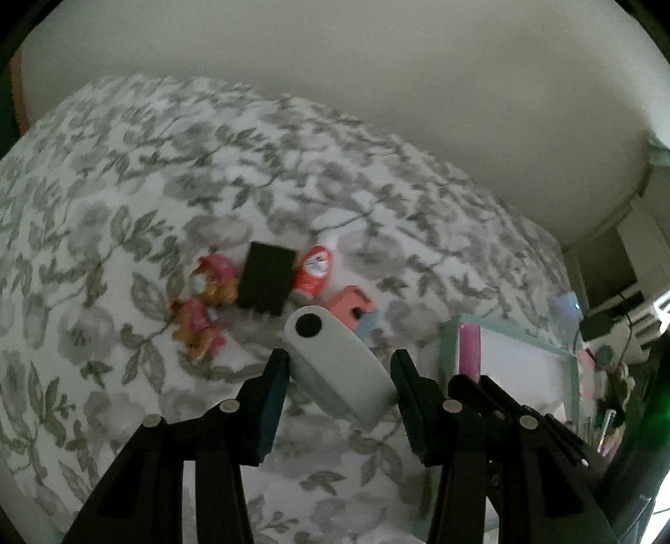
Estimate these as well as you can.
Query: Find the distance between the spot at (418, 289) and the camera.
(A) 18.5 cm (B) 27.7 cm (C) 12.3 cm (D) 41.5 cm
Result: B
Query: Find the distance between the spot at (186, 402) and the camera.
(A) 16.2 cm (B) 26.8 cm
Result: A
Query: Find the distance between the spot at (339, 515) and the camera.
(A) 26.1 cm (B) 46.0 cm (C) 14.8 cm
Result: C
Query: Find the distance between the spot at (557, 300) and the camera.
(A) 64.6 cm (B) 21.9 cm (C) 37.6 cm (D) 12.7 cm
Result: C
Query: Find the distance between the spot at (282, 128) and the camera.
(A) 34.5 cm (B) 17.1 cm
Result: A
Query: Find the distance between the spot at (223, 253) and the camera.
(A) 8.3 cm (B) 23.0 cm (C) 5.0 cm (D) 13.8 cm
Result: B
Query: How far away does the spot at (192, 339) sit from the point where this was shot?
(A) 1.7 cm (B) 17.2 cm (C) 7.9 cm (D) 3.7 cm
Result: B
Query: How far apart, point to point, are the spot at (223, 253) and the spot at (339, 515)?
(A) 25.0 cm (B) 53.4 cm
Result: A
